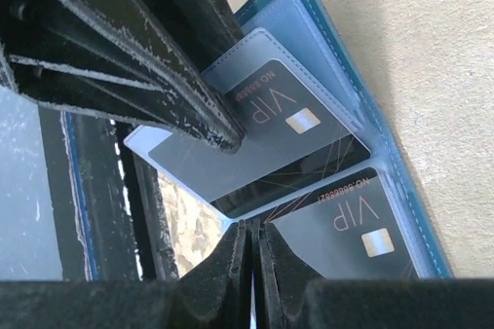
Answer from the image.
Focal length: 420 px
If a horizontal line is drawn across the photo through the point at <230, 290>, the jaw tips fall above it.
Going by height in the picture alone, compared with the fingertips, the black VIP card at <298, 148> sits higher.
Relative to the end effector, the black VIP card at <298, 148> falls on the right.
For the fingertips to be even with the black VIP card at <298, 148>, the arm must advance 3 cm.
